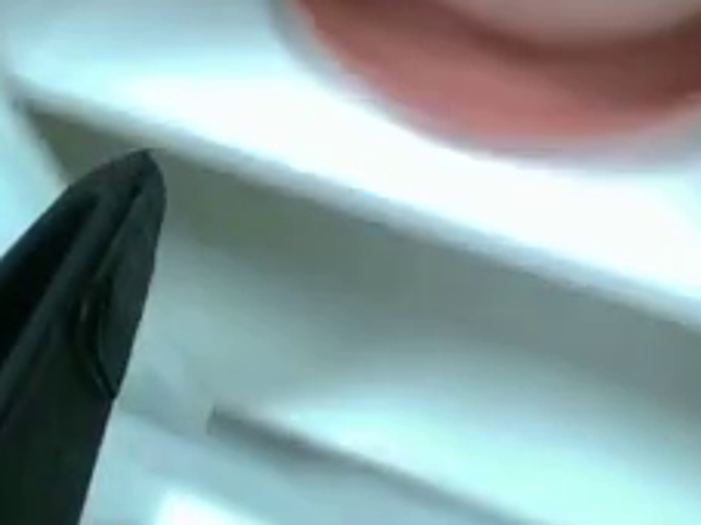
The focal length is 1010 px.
Need depth of the spot at [495, 100] from the camera. Use centimeters. Roughly is fine. Tell me briefly. -> Close to 26 cm.
Can you tell how far the spot at [159, 125] is from the camera, in centimeters? Roughly is fine. Tell me briefly. -> Roughly 30 cm.
If you measured straight from the spot at [291, 260] to the spot at [159, 125] with a ruler, what would you get, in centimeters? Roughly is fine. Tell me briefly. -> It comes to 28 cm.
Give an estimate of the distance between the spot at [495, 100] and the spot at [609, 452]. Use centimeters. Roughly is fine. Tell me briefly. -> I'd say 29 cm.
